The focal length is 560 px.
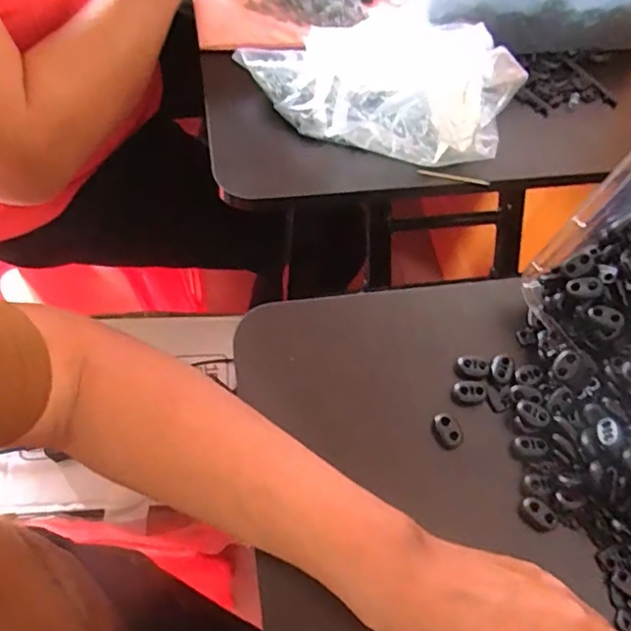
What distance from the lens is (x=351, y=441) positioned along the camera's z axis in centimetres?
36.6

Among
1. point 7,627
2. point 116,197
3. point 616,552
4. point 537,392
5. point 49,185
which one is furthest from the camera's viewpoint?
point 116,197

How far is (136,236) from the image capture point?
70.8cm

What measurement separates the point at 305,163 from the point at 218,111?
9.1cm

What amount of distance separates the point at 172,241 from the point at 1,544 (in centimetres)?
50.2

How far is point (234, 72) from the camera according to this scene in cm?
49.7

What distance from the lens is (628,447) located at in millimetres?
331

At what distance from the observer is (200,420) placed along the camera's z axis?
0.284 meters

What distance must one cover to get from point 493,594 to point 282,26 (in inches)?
19.89

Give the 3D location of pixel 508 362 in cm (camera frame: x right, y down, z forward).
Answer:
(13.0, 3.1, 37.6)

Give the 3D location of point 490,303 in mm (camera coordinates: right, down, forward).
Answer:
(126, -9, 402)

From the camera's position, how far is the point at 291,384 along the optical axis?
367mm

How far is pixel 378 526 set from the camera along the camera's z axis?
275 millimetres

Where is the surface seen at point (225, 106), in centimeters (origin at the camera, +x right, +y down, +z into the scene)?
(-7.8, -18.1, 48.8)

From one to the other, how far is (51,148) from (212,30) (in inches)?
7.01

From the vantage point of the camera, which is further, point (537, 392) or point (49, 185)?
point (49, 185)

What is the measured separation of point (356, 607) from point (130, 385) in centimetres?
15.5

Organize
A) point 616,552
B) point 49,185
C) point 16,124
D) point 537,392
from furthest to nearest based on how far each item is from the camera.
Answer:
point 49,185 > point 16,124 > point 537,392 > point 616,552

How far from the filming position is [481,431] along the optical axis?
0.366 meters

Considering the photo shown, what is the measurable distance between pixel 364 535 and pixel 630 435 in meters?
0.182

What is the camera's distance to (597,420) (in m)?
0.349

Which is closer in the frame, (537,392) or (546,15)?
(537,392)
